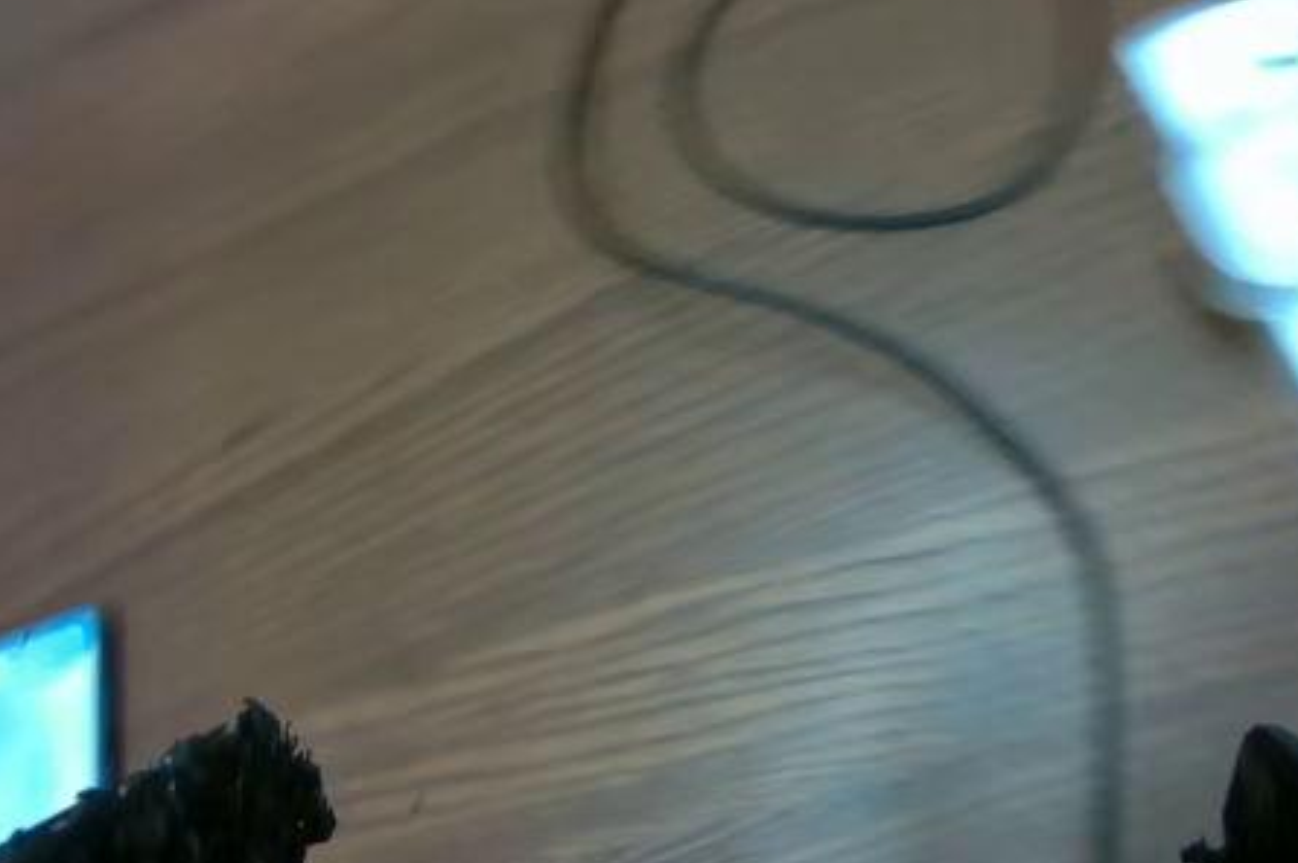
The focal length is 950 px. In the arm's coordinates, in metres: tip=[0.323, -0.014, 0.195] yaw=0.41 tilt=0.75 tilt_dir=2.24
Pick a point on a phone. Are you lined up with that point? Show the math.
Phone: at (27, 686)
Going straight down, the gripper lands at: (931, 727)
Error right in the image ≈ -0.345 m
Error up in the image ≈ 0.010 m
Image right, in the arm's axes = (cos(yaw), sin(yaw)) = (cos(0.41), sin(0.41)) = (0.917, 0.399)
Image up, in the arm's axes = (-sin(yaw), cos(yaw)) = (-0.399, 0.917)
Move = error right × image right + error up × image up = -0.345 × (0.917, 0.399) + 0.010 × (-0.399, 0.917) = (-0.320, -0.128) m
Goal = tip + move = (0.323, -0.014) + (-0.320, -0.128) = (0.003, -0.142) m
Length of the move = √((-0.320)² + (-0.128)²) = 0.345 m
Lined up (within 0.02 m)? 0.345 ≥ 0.02, so no
